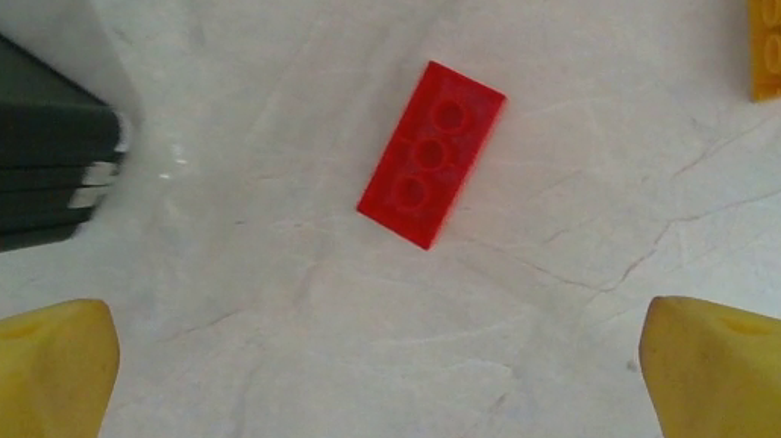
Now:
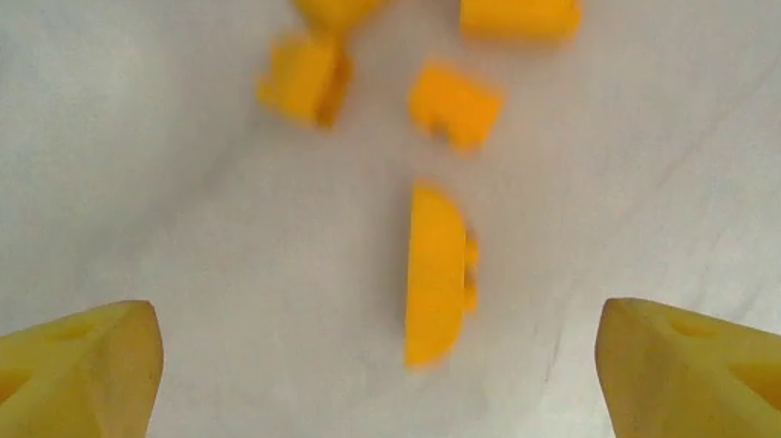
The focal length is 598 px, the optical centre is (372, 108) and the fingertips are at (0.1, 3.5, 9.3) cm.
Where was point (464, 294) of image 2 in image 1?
out of view
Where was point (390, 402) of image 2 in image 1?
[732, 164]
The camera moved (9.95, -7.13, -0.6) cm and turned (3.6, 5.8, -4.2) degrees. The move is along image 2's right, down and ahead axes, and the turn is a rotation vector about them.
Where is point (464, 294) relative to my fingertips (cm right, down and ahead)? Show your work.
Same point in image 1: out of view, so can't triangulate
Depth ~ 20.7 cm
Right of the camera = (x - centre x) * depth / focal length = (464 - 372) * 20.7 / 598 = 3.2 cm
Down from the camera = (y - centre y) * depth / focal length = (294 - 108) * 20.7 / 598 = 6.4 cm
Offset = (right, down, depth) - fingertips = (3.2, 6.4, 20.7) - (0.1, 3.5, 9.3) = (3.1, 2.9, 11.4) cm
If I closed now, would that point be between the fingertips? no
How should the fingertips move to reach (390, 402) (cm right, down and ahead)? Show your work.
Same point in image 1: (732, 164)
Lens distortion: small
Without the rotation = (732, 164) rotated by (-3.6, -5.8, 4.2) degrees = (651, 221)
Disparity in x = 651 - 390 = 261 px
Pixels from centre = 651 - 372 = 279 px
Depth = (focal length * move right - pixels from centre * move ahead) / disparity = (598 * 9.95 - 279 * (-0.6)) / 261 = (5950.1 - (-167.4)) / 261 = 6117.5 / 261 = 23.4 cm
Right of the camera = (x - centre x) * depth / focal length = (390 - 372) * 23.4 / 598 = 0.7 cm
Down from the camera = (y - centre y) * depth / focal length = (402 - 108) * 23.4 / 598 = 11.5 cm
Offset = (right, down, depth) - fingertips = (0.7, 11.5, 23.4) - (0.1, 3.5, 9.3) = (0.6, 8.0, 14.1) cm
If I closed now, would that point be between the fingertips? no
